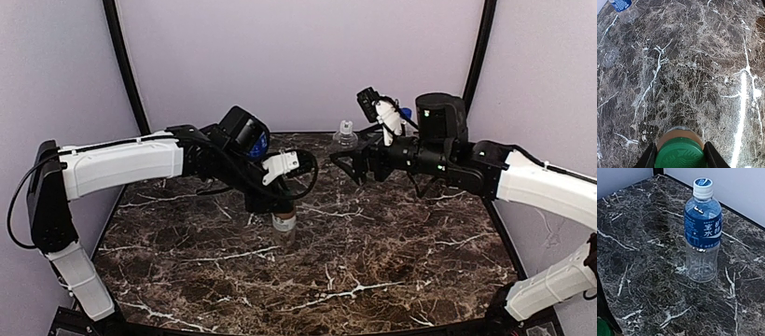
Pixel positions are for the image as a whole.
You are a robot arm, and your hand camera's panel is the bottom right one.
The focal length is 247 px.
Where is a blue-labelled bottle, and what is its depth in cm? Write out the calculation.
Location: (701, 231)
Edge pixels: (684, 230), (722, 230)
Size in pixels = 722 - 684 = 38 px
Actual size ≈ 6.3 cm
Depth = focal length × actual size / size in pixels = 247 × 6.3 / 38 = 40.9 cm
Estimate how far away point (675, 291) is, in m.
0.480
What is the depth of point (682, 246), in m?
0.569
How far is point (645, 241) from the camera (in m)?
0.586
